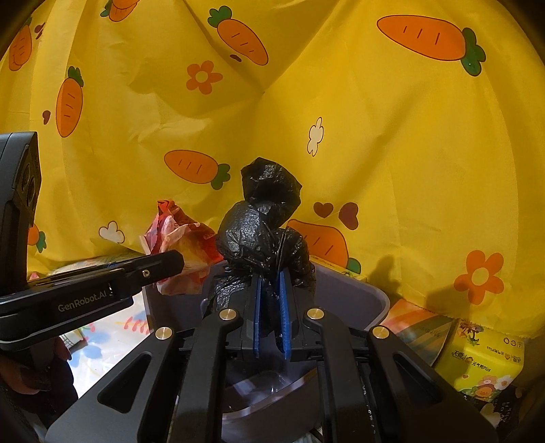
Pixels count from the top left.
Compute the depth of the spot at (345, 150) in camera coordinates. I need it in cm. 30.3 centimeters, roughly.
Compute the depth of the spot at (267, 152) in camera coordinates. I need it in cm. 47.5 centimeters, roughly.
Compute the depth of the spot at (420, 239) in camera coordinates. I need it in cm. 25.1 centimeters, roughly.
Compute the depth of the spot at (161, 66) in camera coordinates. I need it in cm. 33.6 centimeters, roughly.
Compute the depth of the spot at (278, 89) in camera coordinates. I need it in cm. 40.3 centimeters, roughly.
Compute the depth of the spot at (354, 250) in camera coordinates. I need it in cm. 36.6 centimeters, roughly.
